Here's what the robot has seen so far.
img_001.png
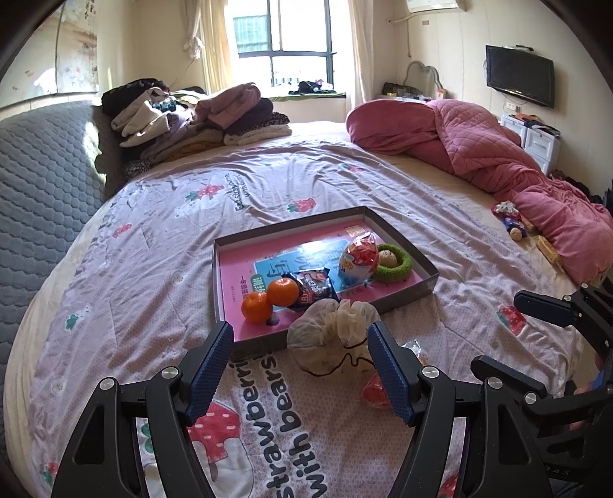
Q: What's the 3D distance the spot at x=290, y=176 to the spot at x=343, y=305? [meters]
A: 0.513 meters
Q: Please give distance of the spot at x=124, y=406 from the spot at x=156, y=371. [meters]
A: 0.231 meters
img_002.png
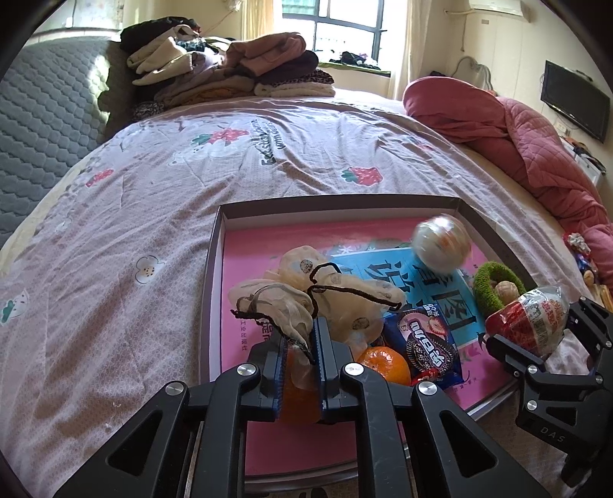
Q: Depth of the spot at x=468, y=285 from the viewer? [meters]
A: 0.192 meters
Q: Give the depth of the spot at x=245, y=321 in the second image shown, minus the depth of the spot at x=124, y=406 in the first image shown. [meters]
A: 0.107 meters
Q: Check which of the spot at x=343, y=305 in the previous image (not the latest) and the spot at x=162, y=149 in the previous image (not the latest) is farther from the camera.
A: the spot at x=162, y=149 in the previous image (not the latest)
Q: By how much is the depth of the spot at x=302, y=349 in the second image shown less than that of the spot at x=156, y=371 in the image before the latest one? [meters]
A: 0.145 meters
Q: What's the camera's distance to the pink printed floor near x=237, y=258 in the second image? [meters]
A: 0.205 meters
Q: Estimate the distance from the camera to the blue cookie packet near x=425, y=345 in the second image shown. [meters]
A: 0.122 meters
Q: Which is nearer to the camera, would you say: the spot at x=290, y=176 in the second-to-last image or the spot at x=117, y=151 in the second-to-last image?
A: the spot at x=290, y=176 in the second-to-last image
